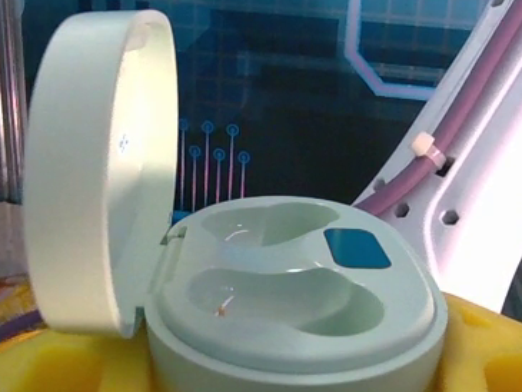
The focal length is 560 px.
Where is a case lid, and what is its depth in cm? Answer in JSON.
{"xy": [102, 128], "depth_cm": 5.4}
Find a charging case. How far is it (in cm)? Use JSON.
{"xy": [292, 314], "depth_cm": 7.0}
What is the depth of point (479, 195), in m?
0.193
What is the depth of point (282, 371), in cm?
5.7
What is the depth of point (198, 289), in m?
0.070
